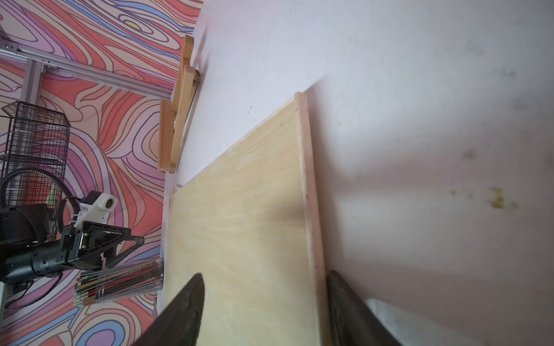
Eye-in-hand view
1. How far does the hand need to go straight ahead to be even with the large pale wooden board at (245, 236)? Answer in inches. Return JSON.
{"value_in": 2.0}
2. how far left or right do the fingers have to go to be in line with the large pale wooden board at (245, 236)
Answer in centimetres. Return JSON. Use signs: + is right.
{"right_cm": -1.8}
